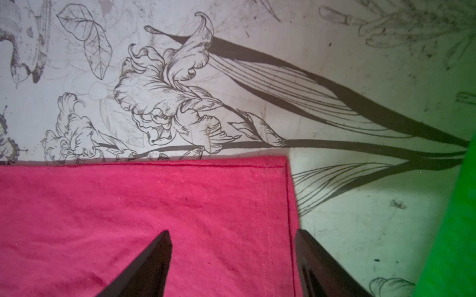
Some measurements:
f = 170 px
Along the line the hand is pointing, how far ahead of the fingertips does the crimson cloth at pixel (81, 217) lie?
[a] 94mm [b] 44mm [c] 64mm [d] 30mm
c
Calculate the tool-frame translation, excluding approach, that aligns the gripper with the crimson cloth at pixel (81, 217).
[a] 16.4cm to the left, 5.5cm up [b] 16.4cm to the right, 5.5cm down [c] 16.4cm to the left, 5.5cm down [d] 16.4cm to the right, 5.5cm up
c
